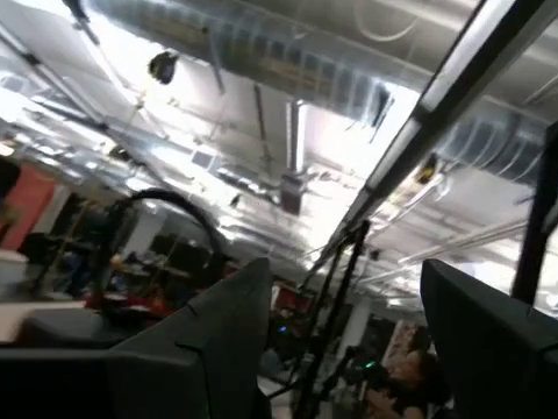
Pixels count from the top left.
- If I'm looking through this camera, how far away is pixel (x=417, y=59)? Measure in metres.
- 2.33m, roughly.
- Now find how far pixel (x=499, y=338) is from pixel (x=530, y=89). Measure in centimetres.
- ~290cm
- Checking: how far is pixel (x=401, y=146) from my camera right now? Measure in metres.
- Estimated at 2.05m.
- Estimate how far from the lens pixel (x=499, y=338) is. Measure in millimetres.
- The depth is 65mm.
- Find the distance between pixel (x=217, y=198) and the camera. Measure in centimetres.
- 596cm.
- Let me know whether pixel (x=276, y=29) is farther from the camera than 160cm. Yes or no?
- Yes
